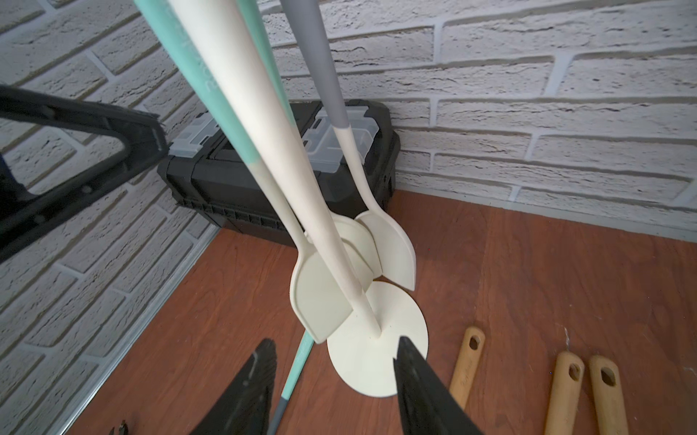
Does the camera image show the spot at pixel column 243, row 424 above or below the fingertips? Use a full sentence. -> The spot at pixel column 243, row 424 appears below the fingertips in the camera image.
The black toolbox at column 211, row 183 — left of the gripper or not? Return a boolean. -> true
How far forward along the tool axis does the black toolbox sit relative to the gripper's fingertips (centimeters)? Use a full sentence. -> Measured along the approach axis, the fingertips are short of the black toolbox by 31.1 cm.
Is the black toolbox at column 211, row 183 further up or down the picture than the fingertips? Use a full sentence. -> The black toolbox at column 211, row 183 is further up in the picture.
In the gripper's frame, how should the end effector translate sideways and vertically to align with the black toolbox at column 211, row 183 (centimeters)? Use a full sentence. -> In gripper coordinates, pointing the fingers straight at the black toolbox at column 211, row 183 calls for a shift of 20.4 cm left and 4.9 cm down.
